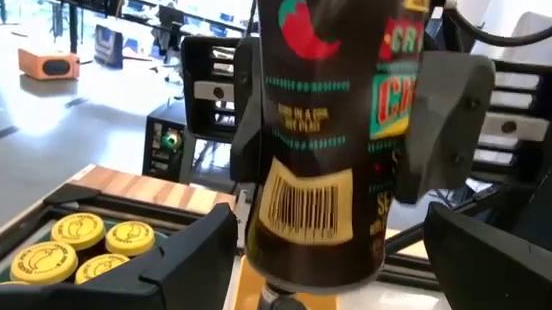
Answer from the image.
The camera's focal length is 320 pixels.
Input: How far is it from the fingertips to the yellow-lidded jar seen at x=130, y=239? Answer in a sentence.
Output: That's about 327 mm.
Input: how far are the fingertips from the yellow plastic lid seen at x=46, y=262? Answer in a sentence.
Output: That's about 322 mm.
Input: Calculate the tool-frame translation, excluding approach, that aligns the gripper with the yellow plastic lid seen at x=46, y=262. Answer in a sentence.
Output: It's 248 mm left and 135 mm down in the gripper's frame.
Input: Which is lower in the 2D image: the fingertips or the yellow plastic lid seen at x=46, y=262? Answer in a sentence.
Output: In the 2D image, the yellow plastic lid seen at x=46, y=262 appears lower than the fingertips.
